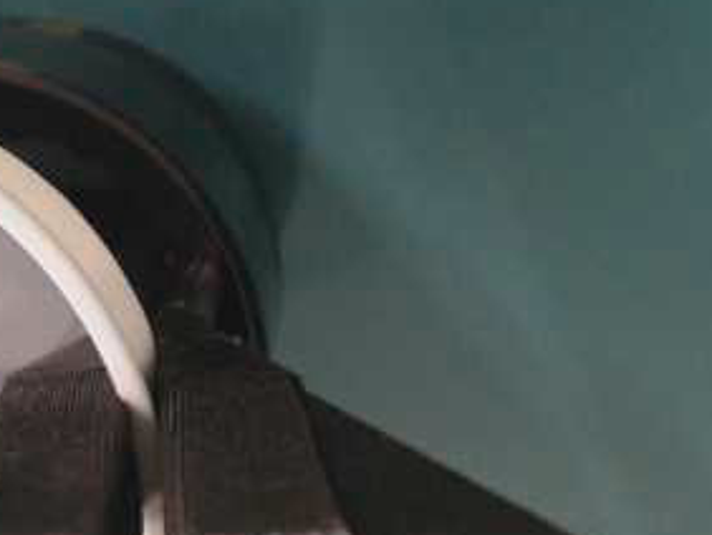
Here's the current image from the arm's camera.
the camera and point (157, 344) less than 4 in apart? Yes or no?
no
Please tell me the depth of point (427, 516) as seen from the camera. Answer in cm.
9.6
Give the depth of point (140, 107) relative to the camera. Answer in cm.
19.2
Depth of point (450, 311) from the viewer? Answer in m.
0.253
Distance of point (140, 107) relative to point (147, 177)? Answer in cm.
1.1
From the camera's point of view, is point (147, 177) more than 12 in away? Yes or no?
no
